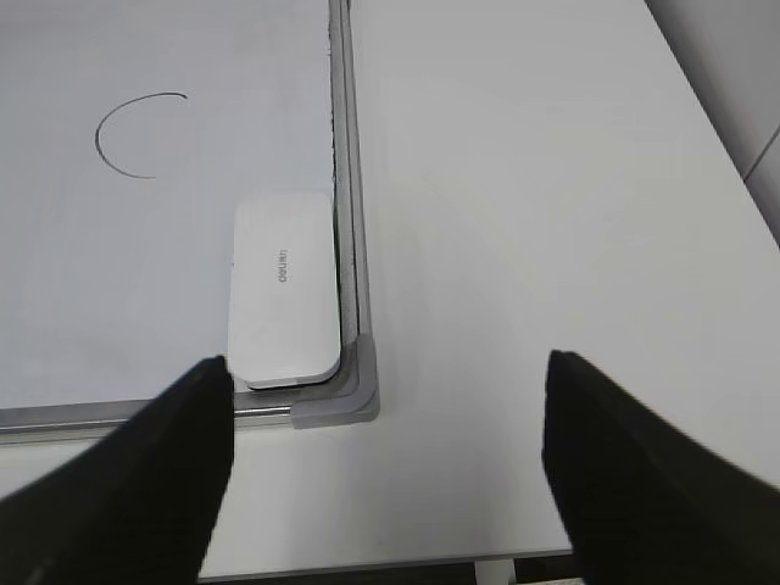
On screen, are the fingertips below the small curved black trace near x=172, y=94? Yes.
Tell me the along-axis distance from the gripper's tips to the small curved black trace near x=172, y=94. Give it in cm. 39.7 cm.
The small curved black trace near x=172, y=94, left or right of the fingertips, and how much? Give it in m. 0.162 m to the left.
